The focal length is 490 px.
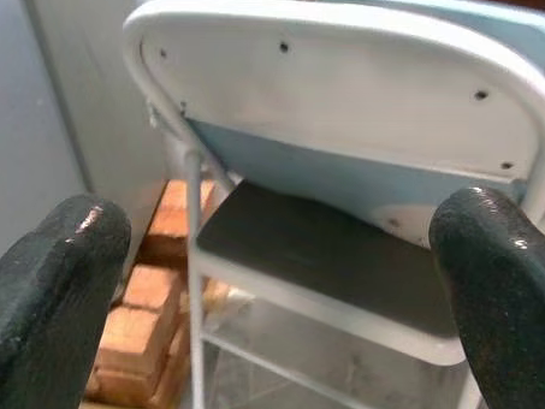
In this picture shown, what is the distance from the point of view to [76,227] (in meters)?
0.080

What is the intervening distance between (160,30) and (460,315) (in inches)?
15.48

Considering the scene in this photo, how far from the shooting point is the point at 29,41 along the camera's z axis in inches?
21.22

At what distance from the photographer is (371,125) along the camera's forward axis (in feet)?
1.364

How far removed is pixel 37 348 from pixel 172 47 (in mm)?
413

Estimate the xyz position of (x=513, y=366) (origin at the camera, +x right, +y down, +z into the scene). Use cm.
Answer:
(3.7, 2.5, 7.8)

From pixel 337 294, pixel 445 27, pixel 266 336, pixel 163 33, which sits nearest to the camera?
pixel 445 27

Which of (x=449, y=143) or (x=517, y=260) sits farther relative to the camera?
(x=449, y=143)

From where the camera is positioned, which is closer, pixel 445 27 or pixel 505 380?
pixel 505 380

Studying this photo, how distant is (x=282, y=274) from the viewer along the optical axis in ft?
2.011

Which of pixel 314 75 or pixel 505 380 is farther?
pixel 314 75

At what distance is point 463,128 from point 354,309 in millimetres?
270

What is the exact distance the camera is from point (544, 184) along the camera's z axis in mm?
395

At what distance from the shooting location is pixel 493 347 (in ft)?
0.272

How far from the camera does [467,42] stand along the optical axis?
31.1cm

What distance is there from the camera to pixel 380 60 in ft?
1.128

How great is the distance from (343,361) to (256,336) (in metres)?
0.167

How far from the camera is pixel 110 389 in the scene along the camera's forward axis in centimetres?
86.5

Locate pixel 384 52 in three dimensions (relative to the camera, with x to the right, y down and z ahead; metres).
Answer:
(0.076, -0.105, 0.336)

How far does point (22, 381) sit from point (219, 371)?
95.6 centimetres

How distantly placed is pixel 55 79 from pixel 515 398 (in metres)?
0.632

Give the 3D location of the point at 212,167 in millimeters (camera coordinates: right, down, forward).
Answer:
(-85, -51, 663)

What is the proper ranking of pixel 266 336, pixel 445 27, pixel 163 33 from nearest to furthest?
pixel 445 27 < pixel 163 33 < pixel 266 336
